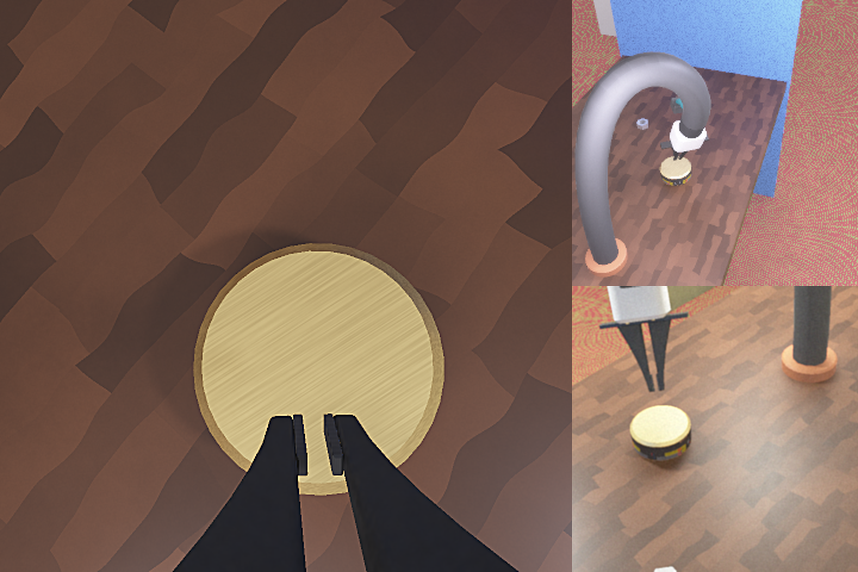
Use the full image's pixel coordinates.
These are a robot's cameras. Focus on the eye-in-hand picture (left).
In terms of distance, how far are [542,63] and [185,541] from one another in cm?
23.9

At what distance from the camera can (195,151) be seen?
0.854ft

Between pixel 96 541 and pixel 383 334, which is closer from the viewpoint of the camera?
pixel 383 334

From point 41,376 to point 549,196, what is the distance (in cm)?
21.7

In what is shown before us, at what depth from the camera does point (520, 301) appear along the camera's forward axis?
230 mm

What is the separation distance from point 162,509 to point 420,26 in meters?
0.227

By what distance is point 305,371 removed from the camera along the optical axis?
0.199 meters

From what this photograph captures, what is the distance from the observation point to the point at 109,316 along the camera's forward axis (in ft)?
0.815

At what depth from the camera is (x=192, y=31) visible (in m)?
0.274

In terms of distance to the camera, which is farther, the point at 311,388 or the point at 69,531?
the point at 69,531

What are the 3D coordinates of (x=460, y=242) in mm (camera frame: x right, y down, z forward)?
(69, -17, 238)

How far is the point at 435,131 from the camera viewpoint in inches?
9.82

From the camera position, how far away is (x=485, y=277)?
0.234 metres

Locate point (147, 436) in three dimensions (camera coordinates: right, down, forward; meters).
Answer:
(-0.055, 0.059, 0.236)

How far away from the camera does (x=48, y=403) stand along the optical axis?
0.243 m

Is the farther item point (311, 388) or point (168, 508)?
point (168, 508)

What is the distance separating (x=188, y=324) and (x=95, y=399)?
0.159 feet

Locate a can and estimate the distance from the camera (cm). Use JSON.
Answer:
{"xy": [318, 355], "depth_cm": 20.0}
